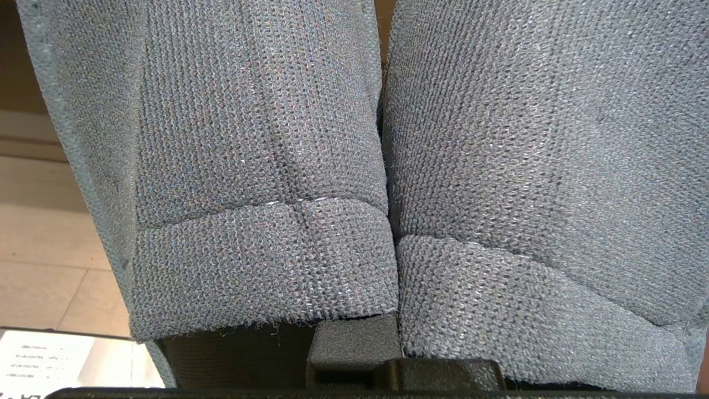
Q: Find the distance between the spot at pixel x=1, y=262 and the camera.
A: Its depth is about 27.2 inches.
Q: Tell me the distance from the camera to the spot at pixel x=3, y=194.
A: Looks like 30.3 inches.
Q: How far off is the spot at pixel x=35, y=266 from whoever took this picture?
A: Approximately 27.3 inches.
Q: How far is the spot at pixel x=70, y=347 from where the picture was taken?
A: It's about 16.0 inches away.
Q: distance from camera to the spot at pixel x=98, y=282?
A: Approximately 27.1 inches.
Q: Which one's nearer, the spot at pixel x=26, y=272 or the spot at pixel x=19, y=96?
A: The spot at pixel x=26, y=272, I think.
